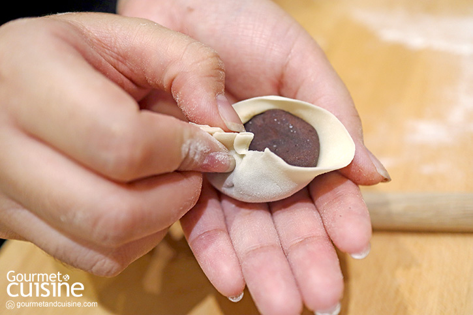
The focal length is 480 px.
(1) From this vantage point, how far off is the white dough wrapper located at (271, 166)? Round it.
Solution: 20 centimeters
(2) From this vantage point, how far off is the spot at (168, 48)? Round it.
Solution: 20 centimeters
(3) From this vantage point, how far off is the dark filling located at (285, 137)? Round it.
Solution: 22 centimeters
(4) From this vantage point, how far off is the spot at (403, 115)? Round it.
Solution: 31 centimeters
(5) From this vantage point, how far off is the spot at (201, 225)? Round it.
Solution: 22 centimeters
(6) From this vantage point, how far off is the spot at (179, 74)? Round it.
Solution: 20 centimeters
